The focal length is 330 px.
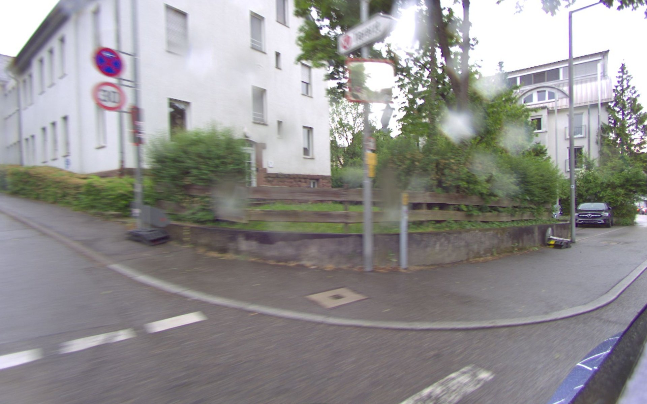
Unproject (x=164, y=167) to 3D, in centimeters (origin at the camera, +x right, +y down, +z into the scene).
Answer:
(-354, -67, 765)

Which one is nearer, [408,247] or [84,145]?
[408,247]

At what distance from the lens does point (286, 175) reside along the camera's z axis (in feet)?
54.1

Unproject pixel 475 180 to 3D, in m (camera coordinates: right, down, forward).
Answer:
(3.88, -0.41, 8.30)

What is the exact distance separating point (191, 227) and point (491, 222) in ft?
24.7

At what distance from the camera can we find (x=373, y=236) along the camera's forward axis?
5.94 m

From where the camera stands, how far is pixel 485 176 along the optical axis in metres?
8.01

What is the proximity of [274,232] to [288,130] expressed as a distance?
11.4 metres

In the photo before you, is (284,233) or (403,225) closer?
(284,233)

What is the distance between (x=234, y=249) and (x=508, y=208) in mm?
7872

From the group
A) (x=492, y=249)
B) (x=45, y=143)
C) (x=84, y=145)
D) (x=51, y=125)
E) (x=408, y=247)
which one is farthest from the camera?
(x=45, y=143)

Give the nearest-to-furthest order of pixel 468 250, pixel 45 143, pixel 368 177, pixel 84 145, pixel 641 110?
pixel 368 177 → pixel 468 250 → pixel 84 145 → pixel 45 143 → pixel 641 110

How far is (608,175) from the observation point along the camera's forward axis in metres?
23.4

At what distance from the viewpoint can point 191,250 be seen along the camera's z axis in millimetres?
6247

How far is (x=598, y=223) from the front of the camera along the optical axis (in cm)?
2017

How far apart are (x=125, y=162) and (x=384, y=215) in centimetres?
879

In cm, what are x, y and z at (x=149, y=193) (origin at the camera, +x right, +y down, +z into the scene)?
(-400, -10, 789)

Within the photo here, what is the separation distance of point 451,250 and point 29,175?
1503 centimetres

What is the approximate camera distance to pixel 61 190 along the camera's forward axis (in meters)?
11.0

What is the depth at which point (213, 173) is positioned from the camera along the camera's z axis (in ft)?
22.3

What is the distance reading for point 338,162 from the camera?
39316 mm

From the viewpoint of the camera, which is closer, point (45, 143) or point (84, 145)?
point (84, 145)

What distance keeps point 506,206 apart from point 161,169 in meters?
9.09
